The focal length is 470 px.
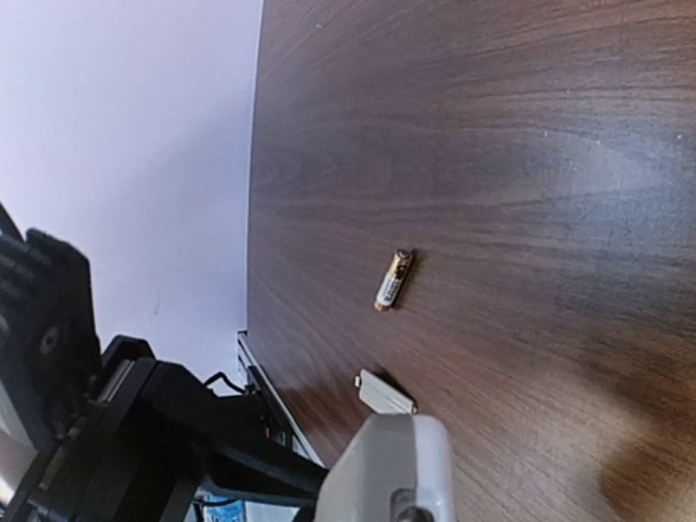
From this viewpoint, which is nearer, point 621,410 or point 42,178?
point 621,410

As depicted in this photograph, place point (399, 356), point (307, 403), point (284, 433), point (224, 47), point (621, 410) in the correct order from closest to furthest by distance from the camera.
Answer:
point (621, 410)
point (399, 356)
point (307, 403)
point (284, 433)
point (224, 47)

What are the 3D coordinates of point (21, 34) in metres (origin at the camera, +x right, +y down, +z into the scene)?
(-0.513, -0.357, 0.558)

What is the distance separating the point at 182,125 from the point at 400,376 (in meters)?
0.572

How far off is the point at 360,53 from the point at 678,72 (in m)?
0.250

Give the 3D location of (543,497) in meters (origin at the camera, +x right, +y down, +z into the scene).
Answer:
(0.081, 0.099, 0.168)

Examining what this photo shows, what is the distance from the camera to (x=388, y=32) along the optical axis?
0.286 m

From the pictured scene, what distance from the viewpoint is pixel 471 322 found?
21.8 centimetres

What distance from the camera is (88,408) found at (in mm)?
138

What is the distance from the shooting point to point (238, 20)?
69.2cm

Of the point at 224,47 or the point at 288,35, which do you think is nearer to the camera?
the point at 288,35

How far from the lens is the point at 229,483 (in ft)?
0.544

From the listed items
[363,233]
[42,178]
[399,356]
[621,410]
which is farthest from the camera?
[42,178]

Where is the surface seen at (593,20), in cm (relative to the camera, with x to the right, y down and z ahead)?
(9.0, -9.0, 14.2)

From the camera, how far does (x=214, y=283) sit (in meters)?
0.742

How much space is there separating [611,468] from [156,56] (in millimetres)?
760

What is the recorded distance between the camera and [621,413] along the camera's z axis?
0.451ft

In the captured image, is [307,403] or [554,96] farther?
[307,403]

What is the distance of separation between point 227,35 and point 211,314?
457mm

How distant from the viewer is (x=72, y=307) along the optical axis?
0.100 metres

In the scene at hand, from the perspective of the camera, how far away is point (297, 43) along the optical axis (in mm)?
472

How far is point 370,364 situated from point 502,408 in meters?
0.134

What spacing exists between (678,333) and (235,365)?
75.1 cm
